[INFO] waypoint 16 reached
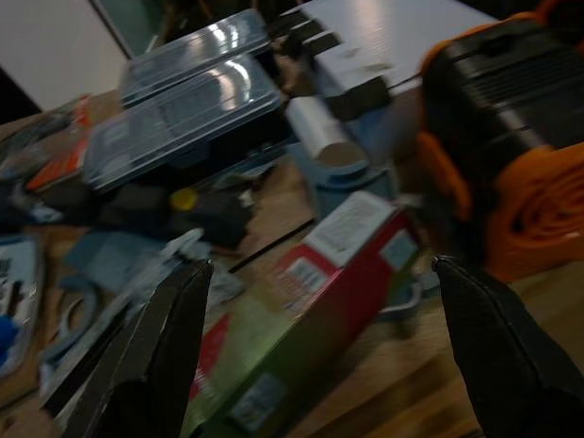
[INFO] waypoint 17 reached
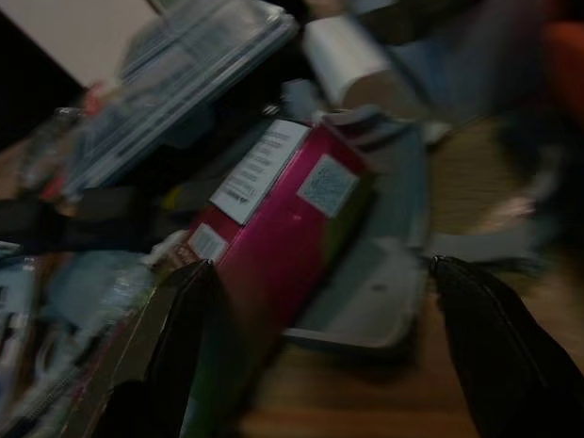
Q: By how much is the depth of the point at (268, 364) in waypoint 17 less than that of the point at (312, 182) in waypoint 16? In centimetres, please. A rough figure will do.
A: 12 centimeters
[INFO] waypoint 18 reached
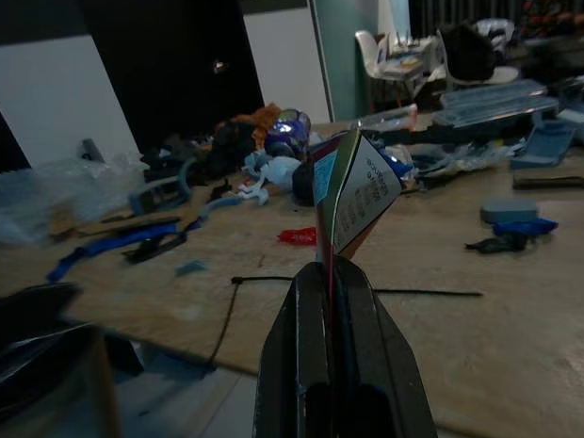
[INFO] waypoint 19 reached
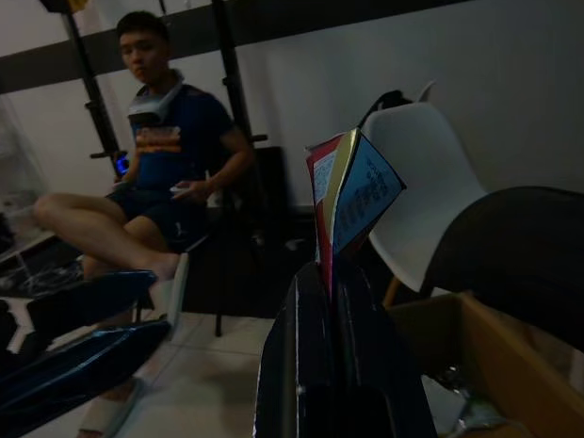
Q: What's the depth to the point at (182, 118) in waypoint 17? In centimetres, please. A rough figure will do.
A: about 20 centimeters
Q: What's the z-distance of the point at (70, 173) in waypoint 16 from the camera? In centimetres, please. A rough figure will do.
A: about 36 centimeters
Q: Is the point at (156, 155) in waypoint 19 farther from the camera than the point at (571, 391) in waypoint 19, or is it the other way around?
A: the point at (156, 155) in waypoint 19
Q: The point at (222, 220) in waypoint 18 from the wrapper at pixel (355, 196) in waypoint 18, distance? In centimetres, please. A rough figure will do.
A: about 39 centimeters
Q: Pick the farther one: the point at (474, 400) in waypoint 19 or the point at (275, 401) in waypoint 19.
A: the point at (474, 400) in waypoint 19
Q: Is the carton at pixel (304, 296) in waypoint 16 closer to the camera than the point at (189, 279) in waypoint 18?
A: yep
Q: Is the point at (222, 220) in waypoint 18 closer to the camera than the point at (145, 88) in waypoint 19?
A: yep
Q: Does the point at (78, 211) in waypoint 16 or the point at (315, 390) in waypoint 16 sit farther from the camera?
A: the point at (78, 211) in waypoint 16
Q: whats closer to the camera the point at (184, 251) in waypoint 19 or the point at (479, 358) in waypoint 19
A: the point at (479, 358) in waypoint 19
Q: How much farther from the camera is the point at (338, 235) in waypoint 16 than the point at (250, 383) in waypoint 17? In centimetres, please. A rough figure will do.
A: 5 centimeters
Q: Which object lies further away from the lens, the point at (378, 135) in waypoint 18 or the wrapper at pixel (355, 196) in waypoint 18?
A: the point at (378, 135) in waypoint 18
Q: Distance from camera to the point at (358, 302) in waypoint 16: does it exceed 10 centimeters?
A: yep
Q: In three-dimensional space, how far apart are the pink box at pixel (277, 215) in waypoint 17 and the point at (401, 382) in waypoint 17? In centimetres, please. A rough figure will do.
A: about 6 centimeters
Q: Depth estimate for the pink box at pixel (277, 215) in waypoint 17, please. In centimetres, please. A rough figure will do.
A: about 11 centimeters
